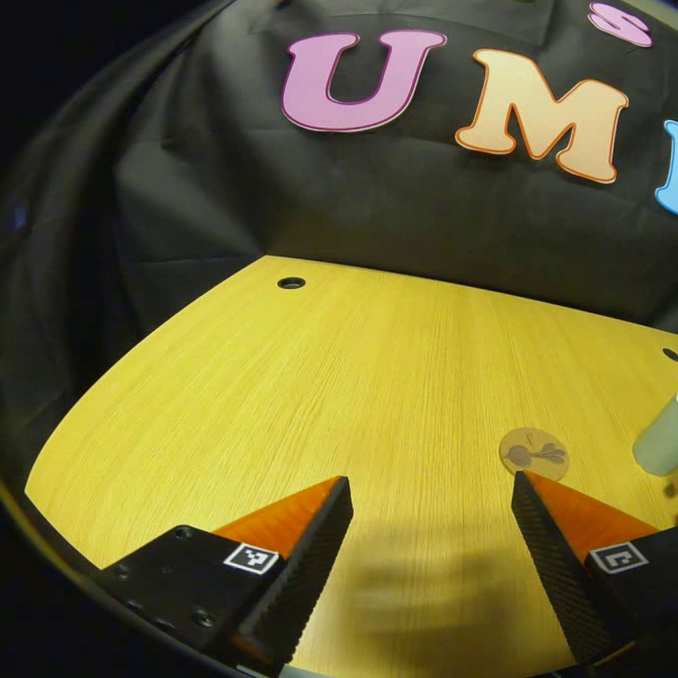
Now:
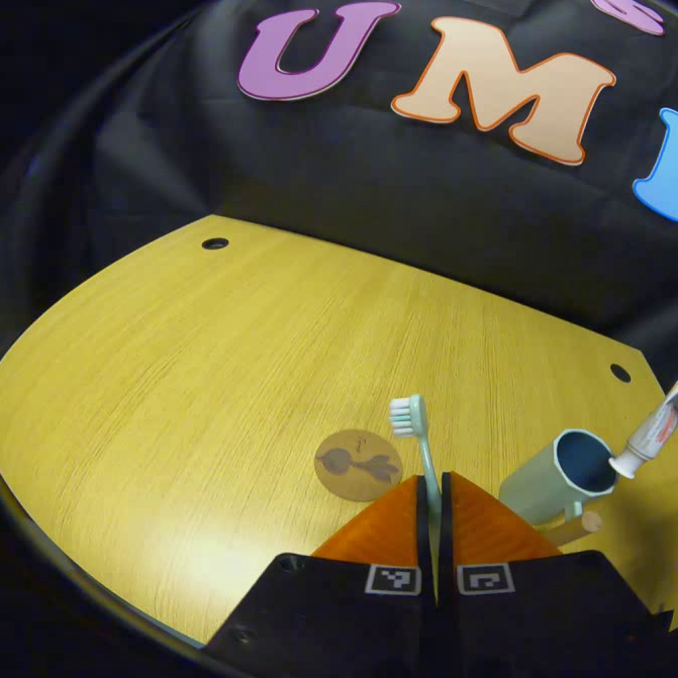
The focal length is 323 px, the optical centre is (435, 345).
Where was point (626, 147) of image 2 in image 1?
[645, 160]
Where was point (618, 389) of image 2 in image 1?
[676, 368]
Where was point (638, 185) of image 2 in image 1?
[659, 193]
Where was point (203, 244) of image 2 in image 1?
[278, 284]
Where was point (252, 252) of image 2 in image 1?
[335, 287]
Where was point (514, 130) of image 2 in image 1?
[560, 157]
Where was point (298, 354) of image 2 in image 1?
[439, 374]
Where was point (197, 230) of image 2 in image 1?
[261, 272]
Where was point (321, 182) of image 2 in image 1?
[391, 214]
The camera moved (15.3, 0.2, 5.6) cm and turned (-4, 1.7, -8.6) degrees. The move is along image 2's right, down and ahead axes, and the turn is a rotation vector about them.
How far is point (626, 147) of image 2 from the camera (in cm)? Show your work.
Match in image 1: (645, 160)
Lens distortion: too large to triangulate
Depth by eye ≈ 41.6 cm
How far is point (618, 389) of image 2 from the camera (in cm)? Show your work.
Match in image 1: (676, 368)
Lens distortion: too large to triangulate
Depth by eye ≈ 53.1 cm
